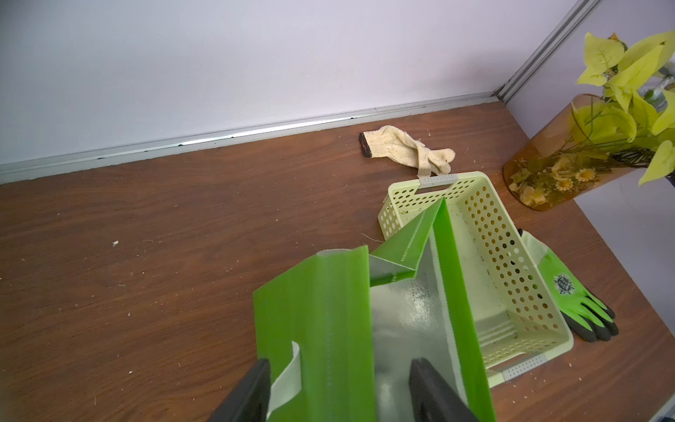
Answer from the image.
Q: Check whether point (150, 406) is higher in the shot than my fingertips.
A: No.
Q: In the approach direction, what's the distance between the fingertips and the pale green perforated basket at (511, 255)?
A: Close to 29.1 centimeters.
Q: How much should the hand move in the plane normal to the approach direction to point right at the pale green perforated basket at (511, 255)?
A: Move the gripper 30.9 centimeters to the right and 14.1 centimeters down.
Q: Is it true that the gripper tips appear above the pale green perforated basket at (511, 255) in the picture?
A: No.
